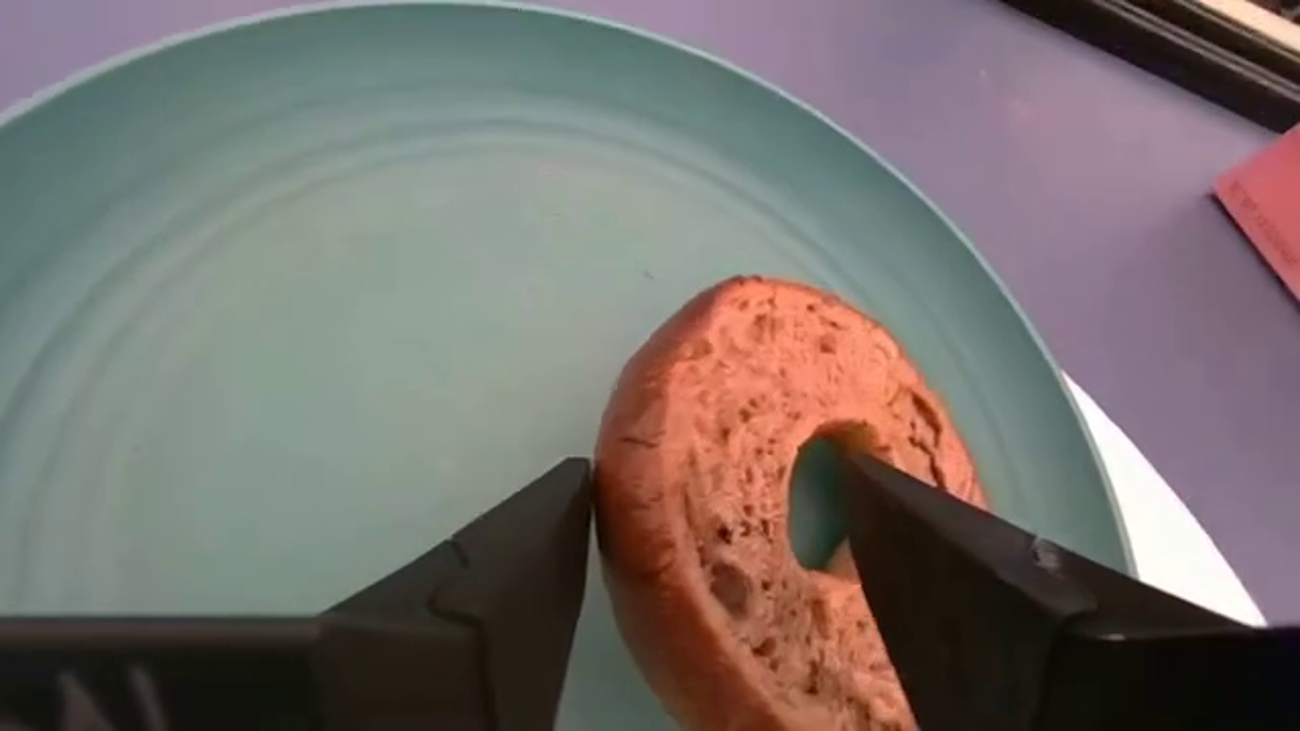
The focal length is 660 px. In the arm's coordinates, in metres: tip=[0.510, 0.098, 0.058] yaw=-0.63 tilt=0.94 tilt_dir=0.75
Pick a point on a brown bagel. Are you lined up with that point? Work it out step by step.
Brown bagel: pixel (762, 516)
Going straight down, the gripper lands at: (717, 477)
Offset right in the picture ≈ 0.005 m
Offset up in the picture ≈ -0.009 m
Picture right, in the arm's axes = (cos(yaw), sin(yaw)) = (cos(-0.63), sin(-0.63)) = (0.808, -0.589)
Picture up, in the arm's axes = (-sin(yaw), cos(yaw)) = (0.589, 0.808)
Move = offset right · picture right + offset up · picture up = 0.005 · (0.808, -0.589) + (-0.009) · (0.589, 0.808) = (-0.001, -0.010) m
New position = tip + move = (0.510, 0.098) + (-0.001, -0.010) = (0.509, 0.088) m
Length of the move = √((-0.001)² + (-0.010)²) = 0.010 m
Lined up (within 0.02 m)? 0.010 < 0.02, so yes
